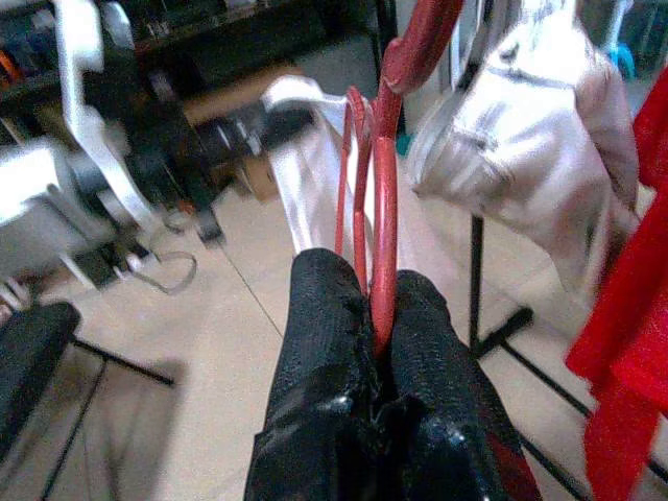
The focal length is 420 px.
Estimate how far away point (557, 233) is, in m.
0.50
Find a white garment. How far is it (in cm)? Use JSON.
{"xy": [534, 153], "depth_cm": 42.8}
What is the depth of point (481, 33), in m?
0.52
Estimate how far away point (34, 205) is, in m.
0.20
